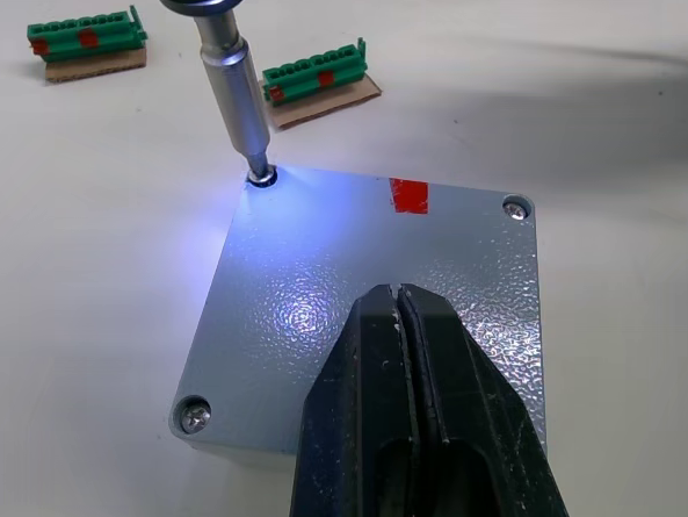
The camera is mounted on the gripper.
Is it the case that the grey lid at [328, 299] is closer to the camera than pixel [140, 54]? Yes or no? yes
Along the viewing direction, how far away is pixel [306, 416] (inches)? That's 2.6 inches.
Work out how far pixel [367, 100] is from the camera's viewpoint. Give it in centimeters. Roughly 21.2 centimeters from the viewpoint.
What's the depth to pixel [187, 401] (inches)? I'd say 3.7 inches.
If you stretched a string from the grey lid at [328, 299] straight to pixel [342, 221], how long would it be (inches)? Straight line: 0.8 inches.
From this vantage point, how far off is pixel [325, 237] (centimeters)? Pixel [325, 237] sits about 11.1 centimeters away.
